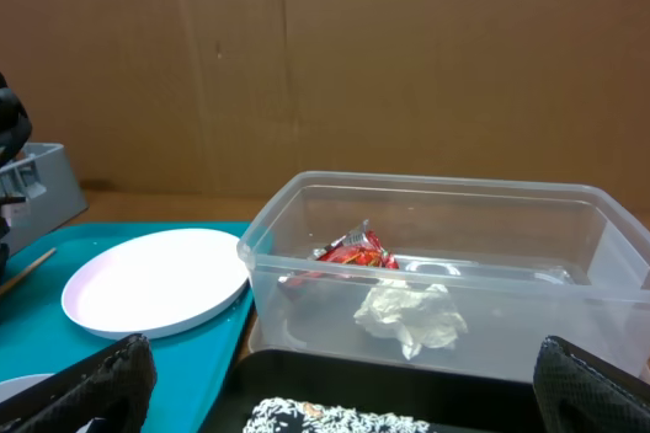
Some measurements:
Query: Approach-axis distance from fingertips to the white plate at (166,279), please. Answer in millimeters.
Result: 289mm
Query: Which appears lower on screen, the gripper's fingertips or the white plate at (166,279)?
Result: the gripper's fingertips
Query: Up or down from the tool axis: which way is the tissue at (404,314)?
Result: down
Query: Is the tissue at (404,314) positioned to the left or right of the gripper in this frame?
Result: right
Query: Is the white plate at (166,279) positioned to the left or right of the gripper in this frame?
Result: left
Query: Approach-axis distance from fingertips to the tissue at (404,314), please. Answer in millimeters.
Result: 167mm
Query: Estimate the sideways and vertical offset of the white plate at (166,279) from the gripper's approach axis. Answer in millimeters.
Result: left 193mm and down 178mm
